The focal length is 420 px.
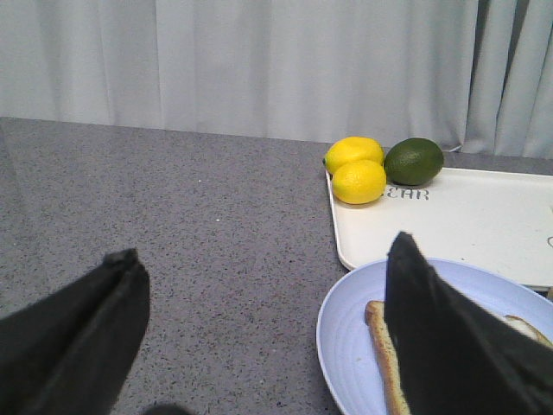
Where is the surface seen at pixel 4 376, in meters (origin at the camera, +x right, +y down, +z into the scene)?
(-0.039, 0.027, 0.060)

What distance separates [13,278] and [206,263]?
0.582ft

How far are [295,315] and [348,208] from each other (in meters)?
0.204

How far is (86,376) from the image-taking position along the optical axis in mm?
77

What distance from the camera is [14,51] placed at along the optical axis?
0.702 meters

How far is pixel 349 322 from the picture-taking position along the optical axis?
14.36 inches

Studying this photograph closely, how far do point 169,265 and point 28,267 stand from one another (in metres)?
0.133

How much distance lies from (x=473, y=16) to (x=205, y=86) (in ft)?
1.405

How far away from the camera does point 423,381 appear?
0.299ft

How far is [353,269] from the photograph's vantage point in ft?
1.278

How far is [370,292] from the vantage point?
0.390 meters

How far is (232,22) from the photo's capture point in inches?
26.00

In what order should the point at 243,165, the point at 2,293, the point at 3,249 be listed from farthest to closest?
the point at 243,165 > the point at 3,249 > the point at 2,293

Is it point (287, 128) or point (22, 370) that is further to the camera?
point (287, 128)

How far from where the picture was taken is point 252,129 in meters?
0.749

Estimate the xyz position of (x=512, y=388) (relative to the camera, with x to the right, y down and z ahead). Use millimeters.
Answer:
(36, 31, 66)

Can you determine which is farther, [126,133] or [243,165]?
[126,133]

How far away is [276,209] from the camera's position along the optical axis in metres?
0.537

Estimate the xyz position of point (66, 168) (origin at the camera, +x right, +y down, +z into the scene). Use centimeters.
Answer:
(-29.7, -2.8, 60.3)

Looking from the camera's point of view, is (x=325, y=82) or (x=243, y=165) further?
(x=325, y=82)

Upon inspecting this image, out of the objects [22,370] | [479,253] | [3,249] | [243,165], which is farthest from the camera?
[243,165]

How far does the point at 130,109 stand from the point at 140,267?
0.693 metres

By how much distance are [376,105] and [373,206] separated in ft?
0.787
